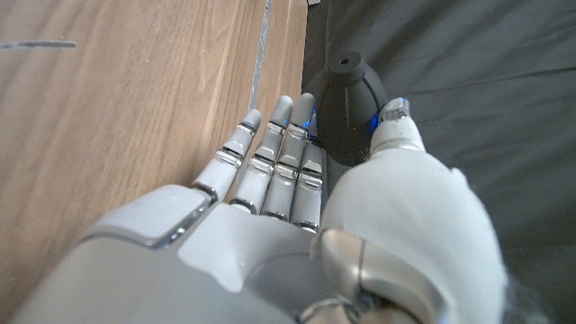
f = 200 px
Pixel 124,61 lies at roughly 13.2 centimetres from the camera.
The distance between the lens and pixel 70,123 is 10.6 centimetres.
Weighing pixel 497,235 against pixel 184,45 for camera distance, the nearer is pixel 184,45.
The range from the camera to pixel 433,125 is 50.4 centimetres.
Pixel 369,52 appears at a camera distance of 59.8 centimetres.
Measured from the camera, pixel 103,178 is 12.0 centimetres away.
